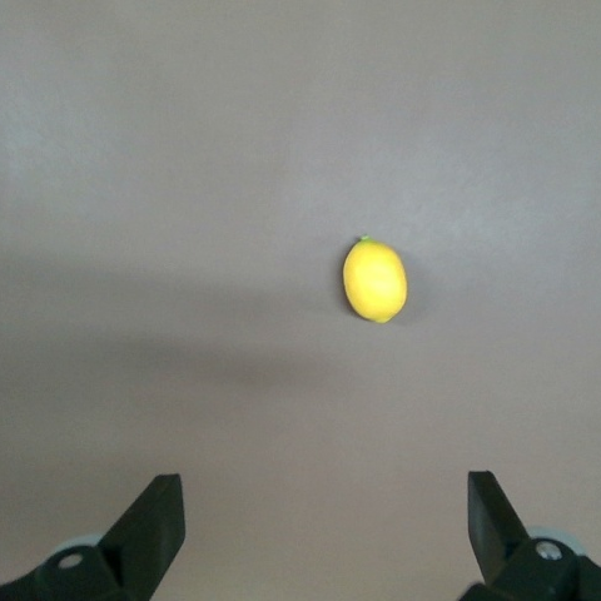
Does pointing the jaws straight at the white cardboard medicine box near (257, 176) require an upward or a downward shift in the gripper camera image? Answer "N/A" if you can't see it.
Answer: N/A
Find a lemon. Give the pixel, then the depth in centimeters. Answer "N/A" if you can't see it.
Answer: (376, 282), 48.2 centimeters
